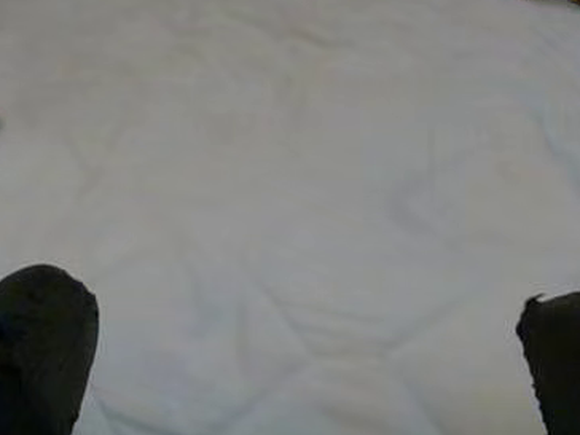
What's the depth to the point at (250,258)? Roughly is fine. Reply in plain English.
Answer:
15 inches.
What is the distance between the camera and the point at (437,426)? Roughly is fine. Reply in plain English.
Answer:
The point at (437,426) sits about 12 inches away.
Which is closer: the point at (40,39), the point at (265,184)? Reply in plain English.
Answer:
Should be the point at (265,184).
For this image, is the camera closer to the point at (238,266) or not, when compared with the point at (262,40)? Write 1 for yes and 0 for no.
Answer:
1
how far away is the point at (545,314) from the camera in this shot
Roughly is fine. Reply in plain English.
Answer:
4 inches.
Determine the distance from the point at (265,184) to the point at (250,258). Roughly is fine. Reply in plain English.
Answer:
I'd say 3 inches.
Estimate the distance that separates the point at (40,39) and the point at (437,426). Roughly is fine. Reply in plain English.
Answer:
approx 25 inches
